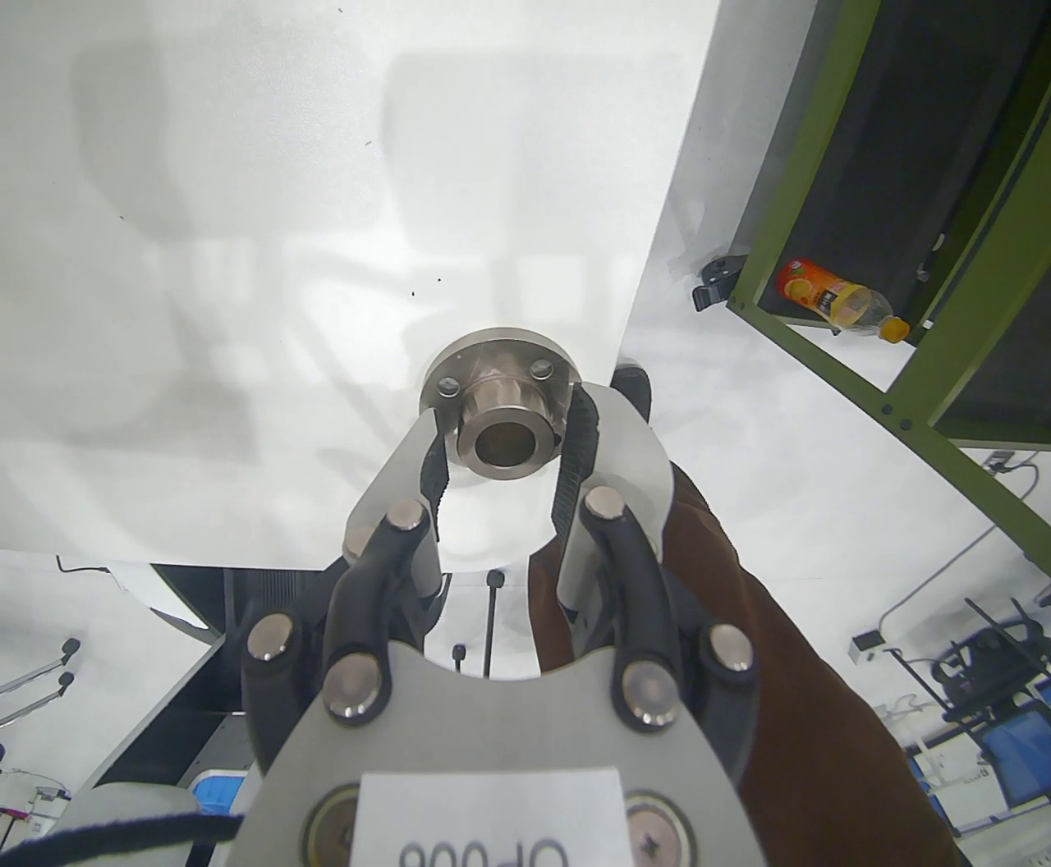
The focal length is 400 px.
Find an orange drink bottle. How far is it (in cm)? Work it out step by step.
Pixel: (837, 299)
Edge pixels: (777, 273), (908, 332)
Apparent span = sqrt((908 - 777)^2 + (332 - 273)^2) = 144 px
True span: about 19.1 cm
Distance from the camera = focal length * true span / apparent span = 400 * 19.1 / 144 = 53.1 cm
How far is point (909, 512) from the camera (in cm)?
122.9
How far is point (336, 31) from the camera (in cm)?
7.6
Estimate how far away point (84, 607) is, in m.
1.240
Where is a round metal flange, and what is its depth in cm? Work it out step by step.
Pixel: (501, 410)
Edge pixels: (475, 472), (517, 329)
Apparent span = sqrt((517 - 475)^2 + (472 - 329)^2) = 149 px
True span: about 4.6 cm
Distance from the camera = focal length * true span / apparent span = 400 * 4.6 / 149 = 12.3 cm
